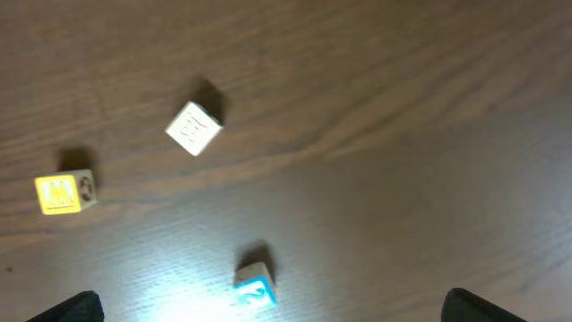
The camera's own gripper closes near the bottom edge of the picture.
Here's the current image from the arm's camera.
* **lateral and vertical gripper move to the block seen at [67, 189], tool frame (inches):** 6.2 left, then 1.6 down
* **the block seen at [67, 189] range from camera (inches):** 10.7
